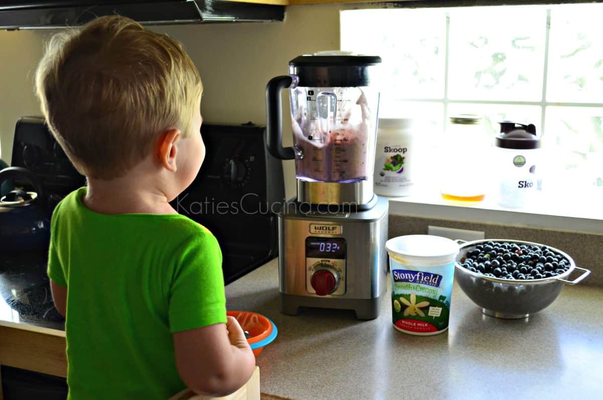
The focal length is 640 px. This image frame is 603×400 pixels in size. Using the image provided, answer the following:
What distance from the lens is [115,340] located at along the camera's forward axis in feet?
2.58

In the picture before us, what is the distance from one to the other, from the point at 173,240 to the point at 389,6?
872 millimetres

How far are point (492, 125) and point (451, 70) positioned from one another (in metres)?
0.16

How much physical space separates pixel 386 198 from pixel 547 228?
13.7 inches

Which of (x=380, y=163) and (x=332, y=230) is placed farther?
(x=380, y=163)

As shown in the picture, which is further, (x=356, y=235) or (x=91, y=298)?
(x=356, y=235)

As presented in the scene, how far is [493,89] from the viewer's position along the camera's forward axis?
60.4 inches

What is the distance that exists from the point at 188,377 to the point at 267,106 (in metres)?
0.57

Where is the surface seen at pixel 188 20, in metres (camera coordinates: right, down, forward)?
(-0.21, -0.33, 1.20)

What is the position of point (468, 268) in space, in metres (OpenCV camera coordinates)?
(0.30, 0.12, 1.17)

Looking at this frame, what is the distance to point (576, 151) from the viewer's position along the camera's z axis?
4.89ft

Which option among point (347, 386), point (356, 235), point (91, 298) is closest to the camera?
point (91, 298)

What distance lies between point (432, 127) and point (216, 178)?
1.80ft

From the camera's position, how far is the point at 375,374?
3.21ft

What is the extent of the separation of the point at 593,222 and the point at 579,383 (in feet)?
1.59

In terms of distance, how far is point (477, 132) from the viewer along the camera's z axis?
4.77ft

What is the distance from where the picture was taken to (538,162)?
4.52 ft

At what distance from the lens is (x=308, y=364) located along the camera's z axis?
102 centimetres

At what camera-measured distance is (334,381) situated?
0.96m

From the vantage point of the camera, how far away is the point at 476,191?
1.47 metres

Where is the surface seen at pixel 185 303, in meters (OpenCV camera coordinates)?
(-0.13, 0.12, 0.73)

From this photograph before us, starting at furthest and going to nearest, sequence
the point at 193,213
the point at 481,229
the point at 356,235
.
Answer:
the point at 193,213 → the point at 481,229 → the point at 356,235

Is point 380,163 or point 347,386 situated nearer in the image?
point 347,386
